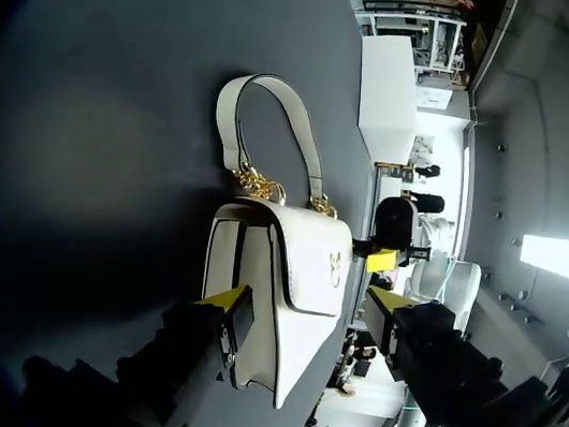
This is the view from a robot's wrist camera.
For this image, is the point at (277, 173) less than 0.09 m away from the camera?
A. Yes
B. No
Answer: B
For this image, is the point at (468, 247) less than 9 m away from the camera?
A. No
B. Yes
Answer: B
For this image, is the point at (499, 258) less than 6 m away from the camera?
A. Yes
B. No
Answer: A
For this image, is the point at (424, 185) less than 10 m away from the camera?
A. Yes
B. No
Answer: A
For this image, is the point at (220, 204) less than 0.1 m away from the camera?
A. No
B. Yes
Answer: A
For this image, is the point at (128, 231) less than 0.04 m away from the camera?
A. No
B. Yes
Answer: A
